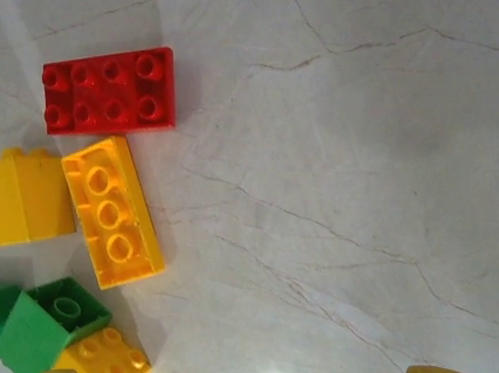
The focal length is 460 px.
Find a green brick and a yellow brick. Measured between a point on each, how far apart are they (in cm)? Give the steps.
Green brick: at (55, 315), depth ≈ 21.2 cm
Yellow brick: at (19, 195), depth ≈ 20.2 cm
Gap across the image ≈ 5.6 cm
Depth gap = 21.2 - 20.2 = 1.0 cm
Distance = √(gap across the image² + depth gap²) = √(5.6² + 1.0²) = 5.7 cm
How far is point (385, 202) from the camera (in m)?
0.177
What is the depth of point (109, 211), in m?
0.213
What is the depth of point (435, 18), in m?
0.164
